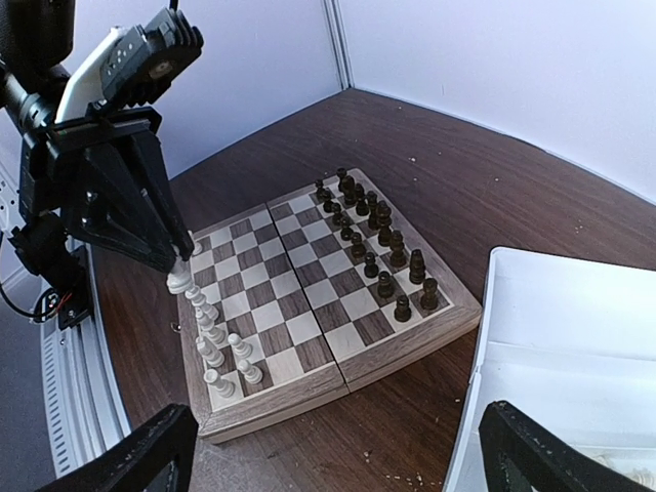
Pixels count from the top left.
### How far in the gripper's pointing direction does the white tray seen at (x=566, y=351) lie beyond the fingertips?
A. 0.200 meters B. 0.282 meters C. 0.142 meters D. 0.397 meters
C

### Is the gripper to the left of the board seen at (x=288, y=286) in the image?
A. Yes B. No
B

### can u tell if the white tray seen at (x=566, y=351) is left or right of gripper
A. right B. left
A

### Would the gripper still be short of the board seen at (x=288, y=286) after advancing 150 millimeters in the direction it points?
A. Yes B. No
A

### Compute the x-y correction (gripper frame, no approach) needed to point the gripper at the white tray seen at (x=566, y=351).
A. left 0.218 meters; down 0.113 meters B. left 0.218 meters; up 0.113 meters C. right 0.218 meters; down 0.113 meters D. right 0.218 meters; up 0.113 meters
C

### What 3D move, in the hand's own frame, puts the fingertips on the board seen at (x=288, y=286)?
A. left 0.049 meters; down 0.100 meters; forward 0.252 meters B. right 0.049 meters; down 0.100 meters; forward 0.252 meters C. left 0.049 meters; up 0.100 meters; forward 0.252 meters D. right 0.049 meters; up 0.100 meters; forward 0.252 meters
A

